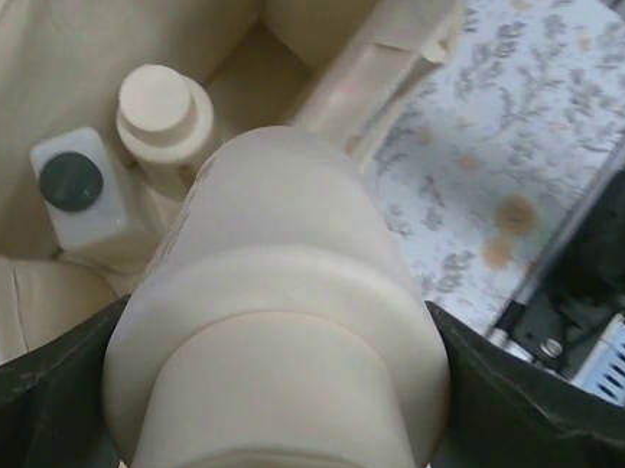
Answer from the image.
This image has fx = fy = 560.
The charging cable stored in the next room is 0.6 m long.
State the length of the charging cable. 0.6 m
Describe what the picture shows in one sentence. A large cream bottle fills the foreground, with two smaller pale bottles in a cream container behind it and a floral-patterned surface to the right.
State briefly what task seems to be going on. moving a bottle into or out of a container
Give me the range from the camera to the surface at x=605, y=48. about 0.567m
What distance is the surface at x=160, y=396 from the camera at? about 0.092m
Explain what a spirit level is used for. A spirit level is used to check whether a surface is perfectly horizontal or vertical.
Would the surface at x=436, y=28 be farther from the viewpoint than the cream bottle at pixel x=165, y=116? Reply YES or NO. NO
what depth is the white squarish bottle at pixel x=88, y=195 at about 0.328m
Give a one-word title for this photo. Bottles
